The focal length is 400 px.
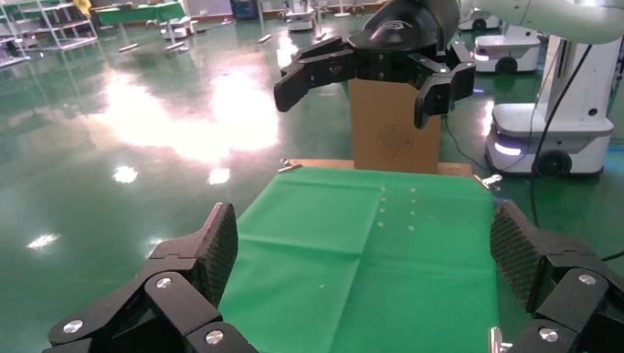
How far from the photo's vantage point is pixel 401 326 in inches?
25.75

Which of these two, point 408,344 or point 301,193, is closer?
point 408,344

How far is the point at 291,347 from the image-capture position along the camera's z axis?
63.7 cm

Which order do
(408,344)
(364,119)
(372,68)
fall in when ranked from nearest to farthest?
(372,68), (408,344), (364,119)

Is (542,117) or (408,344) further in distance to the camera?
(542,117)

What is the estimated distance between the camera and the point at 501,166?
216.6 centimetres

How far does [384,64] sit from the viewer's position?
0.335m

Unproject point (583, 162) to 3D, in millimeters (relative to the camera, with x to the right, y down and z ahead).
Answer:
(1461, -75, 2039)

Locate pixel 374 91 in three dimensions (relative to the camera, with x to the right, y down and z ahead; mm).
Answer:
(270, -364, 1711)

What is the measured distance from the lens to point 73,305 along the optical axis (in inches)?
72.38

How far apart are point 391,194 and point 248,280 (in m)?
0.423

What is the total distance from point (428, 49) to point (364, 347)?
48.3 centimetres

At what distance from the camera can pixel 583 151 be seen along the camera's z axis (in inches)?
78.85

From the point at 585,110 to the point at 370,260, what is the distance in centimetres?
177.2

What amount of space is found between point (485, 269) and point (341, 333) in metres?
0.319

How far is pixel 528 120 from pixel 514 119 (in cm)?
7.2

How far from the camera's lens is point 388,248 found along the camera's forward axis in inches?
32.53

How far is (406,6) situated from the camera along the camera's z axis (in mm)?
357

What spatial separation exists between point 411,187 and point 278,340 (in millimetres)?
544

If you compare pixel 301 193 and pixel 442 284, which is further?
pixel 301 193

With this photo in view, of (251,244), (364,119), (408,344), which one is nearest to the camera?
(408,344)

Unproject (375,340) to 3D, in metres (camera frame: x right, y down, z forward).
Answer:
(0.105, 0.270, 0.635)

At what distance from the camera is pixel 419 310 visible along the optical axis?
2.226ft
